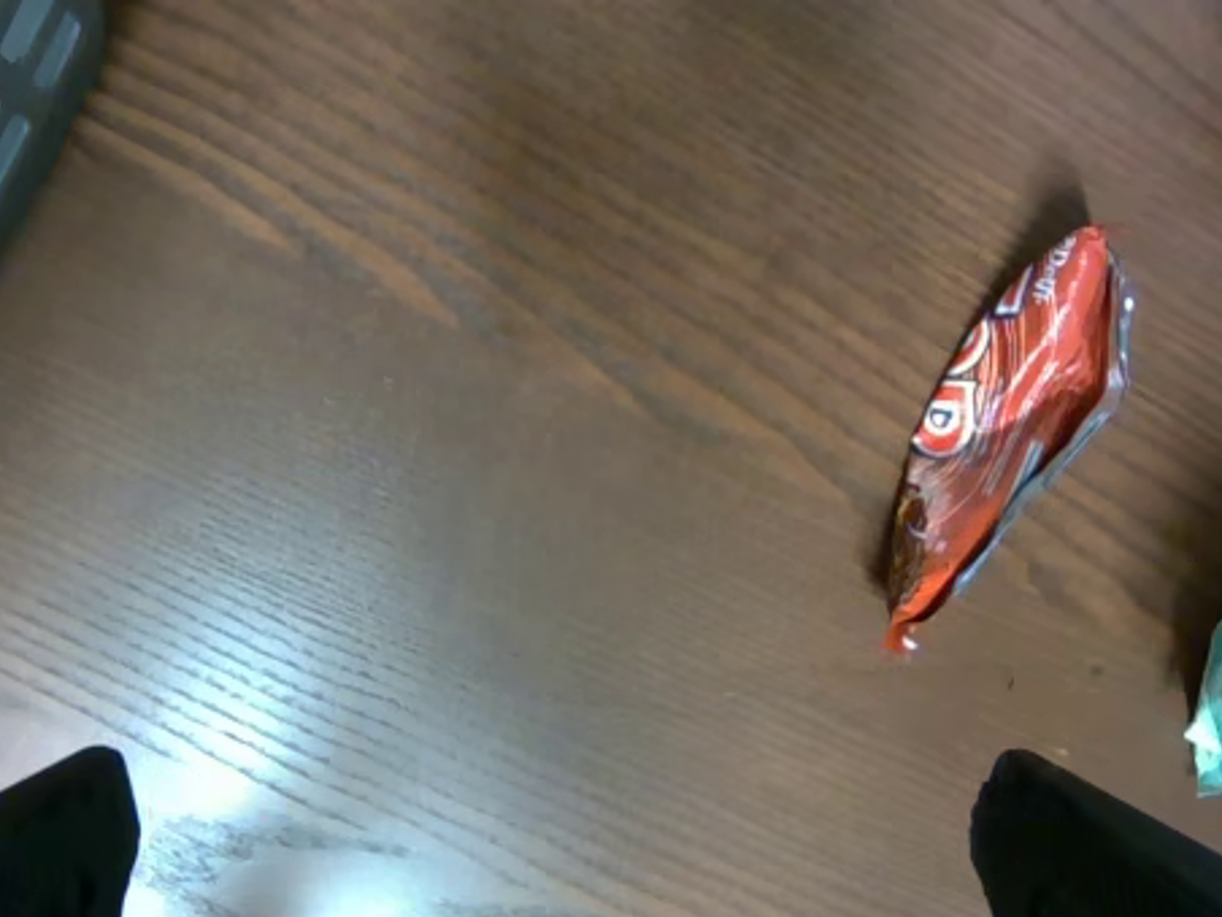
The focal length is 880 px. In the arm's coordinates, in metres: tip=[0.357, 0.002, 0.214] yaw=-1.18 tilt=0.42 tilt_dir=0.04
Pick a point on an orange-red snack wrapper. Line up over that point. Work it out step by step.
Orange-red snack wrapper: pixel (1036, 380)
Where the gripper would land: (455, 542)
Gap right in the picture ≈ 0.205 m
Gap up in the picture ≈ 0.060 m
Picture right, in the arm's axes = (cos(yaw), sin(yaw)) = (cos(-1.18), sin(-1.18)) = (0.381, -0.925)
Picture up, in the arm's axes = (-sin(yaw), cos(yaw)) = (0.925, 0.381)
Move = gap right · picture right + gap up · picture up = 0.205 · (0.381, -0.925) + 0.060 · (0.925, 0.381) = (0.134, -0.167) m
Target = tip + move = (0.357, 0.002) + (0.134, -0.167) = (0.491, -0.165) m
Length of the move = √(0.134² + (-0.167)²) = 0.214 m
Lined up before moving (within 0.02 m)? 0.214 ≥ 0.02, so no
